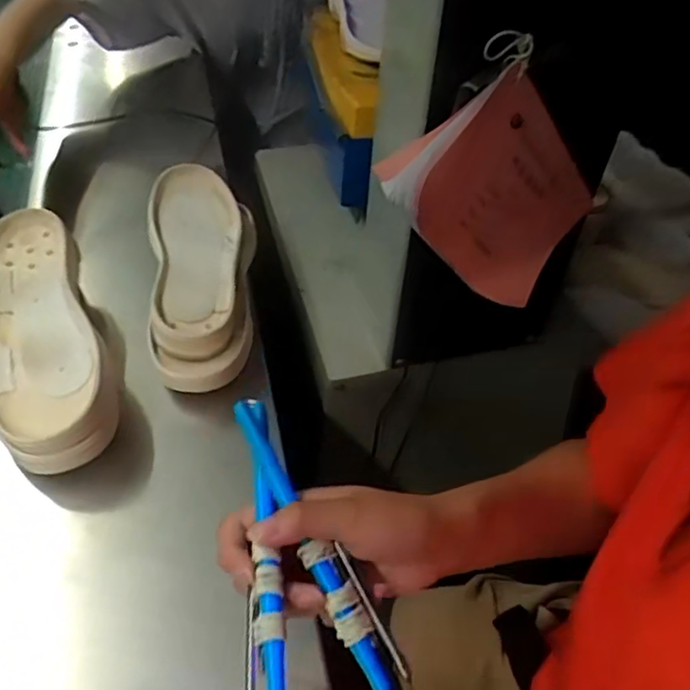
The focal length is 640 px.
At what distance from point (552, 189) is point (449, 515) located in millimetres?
293

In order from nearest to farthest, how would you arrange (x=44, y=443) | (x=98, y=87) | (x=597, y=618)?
1. (x=597, y=618)
2. (x=44, y=443)
3. (x=98, y=87)

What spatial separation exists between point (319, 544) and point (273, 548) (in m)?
0.025

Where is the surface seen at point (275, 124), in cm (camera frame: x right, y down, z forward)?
(-12.5, -39.7, 114.9)

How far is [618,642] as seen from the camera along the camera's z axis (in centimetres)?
32.9

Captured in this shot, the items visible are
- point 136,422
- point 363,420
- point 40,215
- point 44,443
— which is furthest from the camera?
point 363,420

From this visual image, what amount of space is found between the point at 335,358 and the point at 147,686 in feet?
1.100

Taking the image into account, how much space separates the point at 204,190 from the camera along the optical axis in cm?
65.4

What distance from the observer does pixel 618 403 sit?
1.441 feet

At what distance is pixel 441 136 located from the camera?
17.60 inches

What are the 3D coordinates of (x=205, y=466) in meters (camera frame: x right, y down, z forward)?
(-0.116, 0.101, 0.534)

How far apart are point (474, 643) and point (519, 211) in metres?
0.353

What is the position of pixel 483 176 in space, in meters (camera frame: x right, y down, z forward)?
(0.104, -0.127, 0.480)

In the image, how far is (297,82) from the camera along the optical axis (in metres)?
1.078

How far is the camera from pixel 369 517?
1.074 feet

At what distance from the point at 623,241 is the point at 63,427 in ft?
2.506

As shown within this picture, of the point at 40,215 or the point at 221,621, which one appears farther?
the point at 40,215

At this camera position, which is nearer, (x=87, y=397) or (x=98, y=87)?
(x=87, y=397)

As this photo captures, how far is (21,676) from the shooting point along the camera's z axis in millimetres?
411

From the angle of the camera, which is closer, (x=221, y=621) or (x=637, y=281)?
(x=221, y=621)

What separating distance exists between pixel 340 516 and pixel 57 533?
0.267 m

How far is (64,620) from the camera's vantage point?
43.0 cm

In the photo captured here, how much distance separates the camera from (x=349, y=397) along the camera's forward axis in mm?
675
